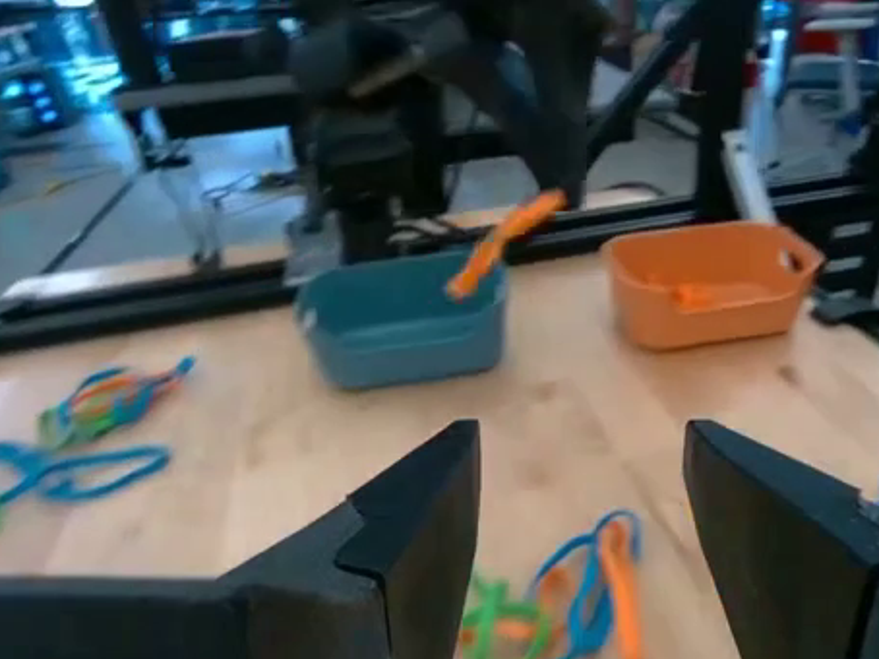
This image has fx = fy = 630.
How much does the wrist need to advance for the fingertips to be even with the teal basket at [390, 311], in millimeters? The forward distance from the fingertips along the gripper's pointing direction to the teal basket at [390, 311] is 403 mm.
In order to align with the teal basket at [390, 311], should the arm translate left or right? Relative to the gripper, the teal basket at [390, 311] is on the left.
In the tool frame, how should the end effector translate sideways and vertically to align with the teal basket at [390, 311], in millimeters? The in-plane displacement from the gripper axis to the teal basket at [390, 311] amounts to 128 mm left and 93 mm down.
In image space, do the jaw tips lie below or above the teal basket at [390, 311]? The jaw tips appear below the teal basket at [390, 311] in the photo.
